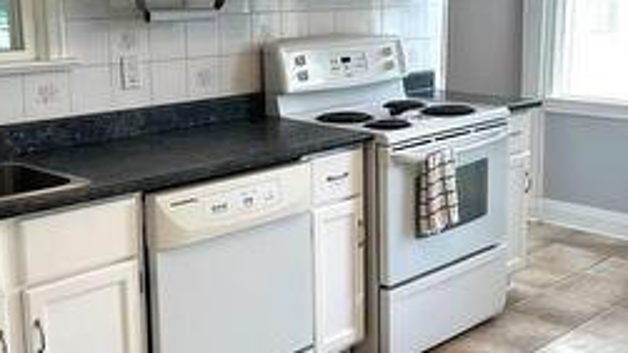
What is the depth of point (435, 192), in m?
3.17
